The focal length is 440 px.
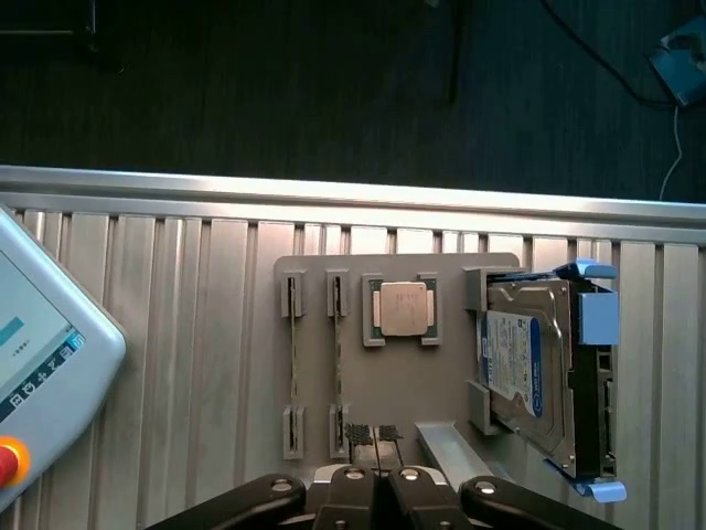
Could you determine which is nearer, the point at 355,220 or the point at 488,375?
the point at 488,375

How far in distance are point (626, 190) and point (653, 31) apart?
20.33 inches

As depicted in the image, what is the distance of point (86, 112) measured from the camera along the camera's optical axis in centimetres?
120.5

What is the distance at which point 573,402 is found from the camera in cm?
21.8

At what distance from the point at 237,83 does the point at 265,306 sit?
1.06m

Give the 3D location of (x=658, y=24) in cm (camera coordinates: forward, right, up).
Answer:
(133.0, 94.6, 75.9)

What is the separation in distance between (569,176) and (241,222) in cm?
118.5

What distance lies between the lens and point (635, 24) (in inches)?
52.22

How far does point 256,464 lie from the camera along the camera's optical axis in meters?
0.36

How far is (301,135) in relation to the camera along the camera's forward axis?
123.3cm

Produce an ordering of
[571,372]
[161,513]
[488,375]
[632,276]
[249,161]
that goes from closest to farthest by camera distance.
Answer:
[571,372] < [488,375] < [161,513] < [632,276] < [249,161]

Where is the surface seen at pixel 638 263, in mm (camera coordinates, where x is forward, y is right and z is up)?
(384, 256, 6)

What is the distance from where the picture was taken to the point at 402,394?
1.185 ft

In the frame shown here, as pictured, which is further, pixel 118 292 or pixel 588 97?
pixel 588 97

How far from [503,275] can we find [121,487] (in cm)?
35.8

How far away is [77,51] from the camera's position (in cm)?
121.7

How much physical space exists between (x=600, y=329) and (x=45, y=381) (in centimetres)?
37.8

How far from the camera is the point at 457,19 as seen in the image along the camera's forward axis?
1.17m

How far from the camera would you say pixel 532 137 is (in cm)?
127.4

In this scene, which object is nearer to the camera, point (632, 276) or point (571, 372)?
point (571, 372)

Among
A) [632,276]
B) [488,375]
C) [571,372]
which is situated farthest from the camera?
[632,276]

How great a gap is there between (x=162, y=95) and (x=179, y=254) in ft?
3.44

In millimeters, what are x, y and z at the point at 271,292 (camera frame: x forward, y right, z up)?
(371, -68, -19)
